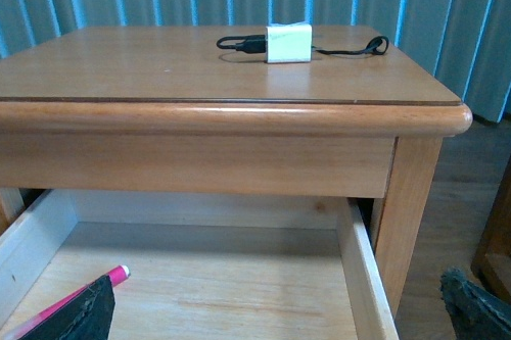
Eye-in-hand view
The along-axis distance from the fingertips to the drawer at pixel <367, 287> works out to 0.179 m.
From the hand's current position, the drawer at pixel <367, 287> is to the right.
